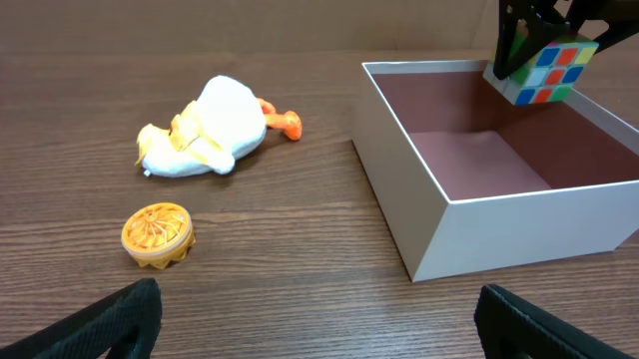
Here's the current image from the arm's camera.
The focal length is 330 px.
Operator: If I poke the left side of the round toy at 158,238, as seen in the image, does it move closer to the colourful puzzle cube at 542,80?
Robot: yes
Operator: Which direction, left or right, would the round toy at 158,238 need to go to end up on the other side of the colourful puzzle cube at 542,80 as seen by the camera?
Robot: right
